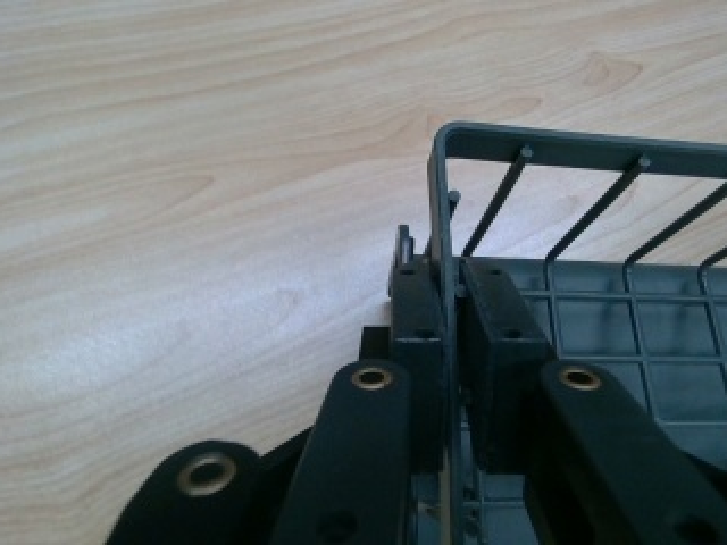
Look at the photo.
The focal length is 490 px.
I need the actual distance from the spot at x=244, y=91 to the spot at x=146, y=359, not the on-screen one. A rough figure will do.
around 13 centimetres

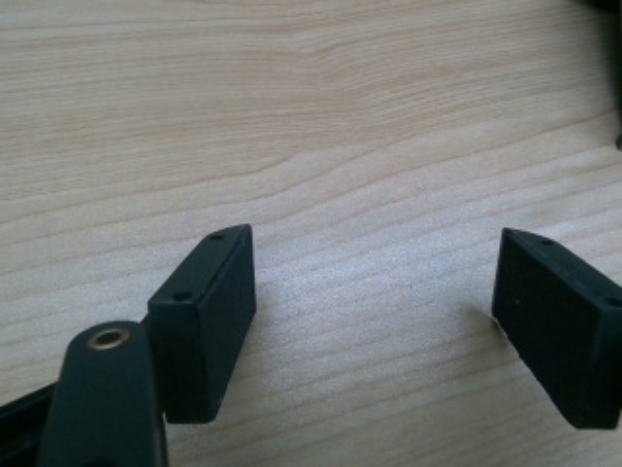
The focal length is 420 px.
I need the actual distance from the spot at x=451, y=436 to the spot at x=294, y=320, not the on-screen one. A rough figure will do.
around 5 centimetres

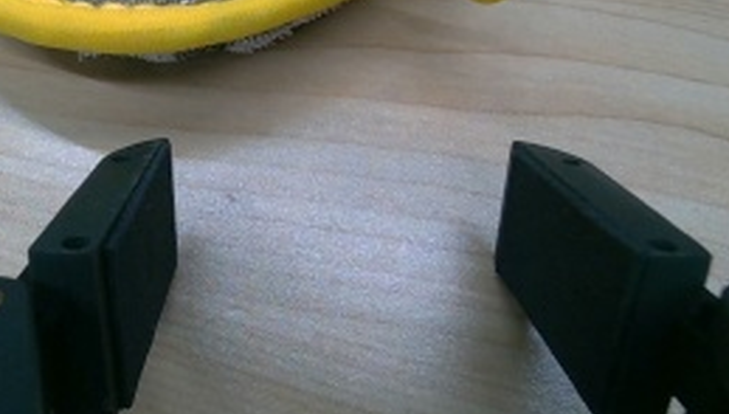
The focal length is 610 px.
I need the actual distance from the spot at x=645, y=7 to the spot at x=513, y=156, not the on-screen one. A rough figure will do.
around 8 centimetres

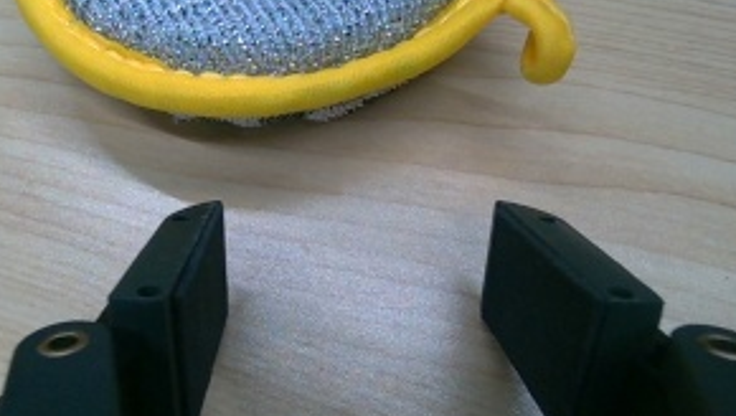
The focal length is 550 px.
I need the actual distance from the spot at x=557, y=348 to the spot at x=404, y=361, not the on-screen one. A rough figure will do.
around 4 centimetres

